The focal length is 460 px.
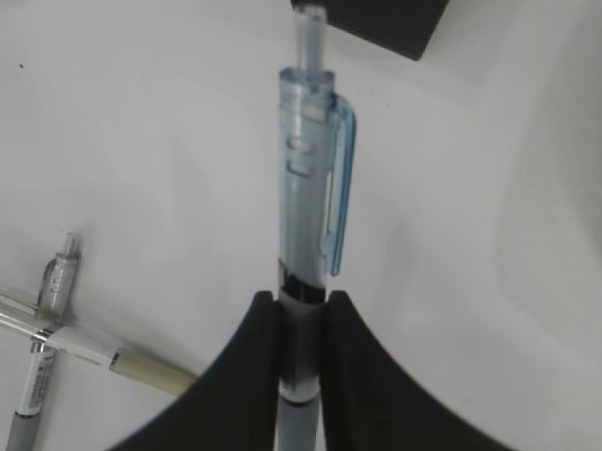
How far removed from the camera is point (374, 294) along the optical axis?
0.769 ft

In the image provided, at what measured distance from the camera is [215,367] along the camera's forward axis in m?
0.08

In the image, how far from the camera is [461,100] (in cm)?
23.2

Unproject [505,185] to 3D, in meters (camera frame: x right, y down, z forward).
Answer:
(0.100, -0.011, 0.229)

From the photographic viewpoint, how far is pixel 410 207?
233 mm

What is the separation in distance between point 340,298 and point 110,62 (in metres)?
0.20

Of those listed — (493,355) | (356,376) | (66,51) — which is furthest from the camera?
(66,51)

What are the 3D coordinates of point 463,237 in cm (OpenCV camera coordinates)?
(8.0, 1.5, 23.1)

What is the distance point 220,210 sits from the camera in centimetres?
24.2

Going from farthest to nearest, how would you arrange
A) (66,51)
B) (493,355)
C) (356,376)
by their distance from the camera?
(66,51)
(493,355)
(356,376)

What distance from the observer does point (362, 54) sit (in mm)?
236

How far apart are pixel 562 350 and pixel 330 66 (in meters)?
0.18

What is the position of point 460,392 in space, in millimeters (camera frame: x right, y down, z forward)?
(78, 91, 230)

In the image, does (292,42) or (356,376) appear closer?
(356,376)

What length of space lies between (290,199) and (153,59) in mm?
181

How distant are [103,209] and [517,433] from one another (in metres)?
0.24

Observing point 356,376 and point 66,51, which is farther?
point 66,51

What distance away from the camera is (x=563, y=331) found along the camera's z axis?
0.23 m

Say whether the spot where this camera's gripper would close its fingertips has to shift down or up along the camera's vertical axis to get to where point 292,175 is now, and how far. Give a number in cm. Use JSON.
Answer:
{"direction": "up", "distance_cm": 3.2}

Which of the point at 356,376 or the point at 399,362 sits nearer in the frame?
the point at 356,376

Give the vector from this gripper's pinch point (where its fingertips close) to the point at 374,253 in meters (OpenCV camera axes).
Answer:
(0.038, -0.002, 0.114)

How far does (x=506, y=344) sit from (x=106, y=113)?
236 millimetres

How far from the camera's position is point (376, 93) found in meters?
0.24

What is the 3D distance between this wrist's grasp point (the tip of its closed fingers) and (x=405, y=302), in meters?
0.13

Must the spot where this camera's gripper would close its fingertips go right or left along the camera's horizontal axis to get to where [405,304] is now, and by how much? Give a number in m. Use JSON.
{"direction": "right", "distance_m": 0.053}

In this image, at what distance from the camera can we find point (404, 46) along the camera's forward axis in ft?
0.74

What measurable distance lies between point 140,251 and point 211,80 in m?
0.10
